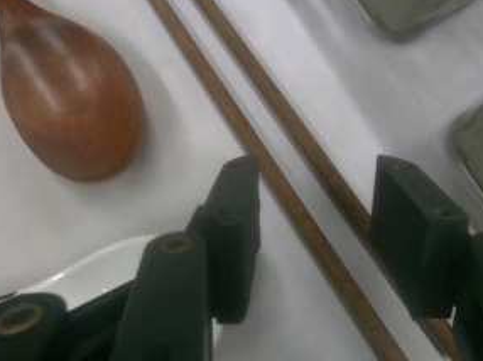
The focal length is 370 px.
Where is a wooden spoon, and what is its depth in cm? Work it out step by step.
Pixel: (68, 86)
Opposite edges: (1, 83), (96, 36)
Size in the image = √((96 − 1)² + (83 − 36)²) = 106 px
True size ≈ 3.4 cm
Distance from the camera = focal length × true size ÷ size in the image = 370 × 3.4 ÷ 106 = 11.9 cm
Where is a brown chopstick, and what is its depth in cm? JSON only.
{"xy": [369, 323], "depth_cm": 12.5}
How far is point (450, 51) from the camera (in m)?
0.139
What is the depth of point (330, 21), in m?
0.140
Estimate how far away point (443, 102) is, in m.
0.137
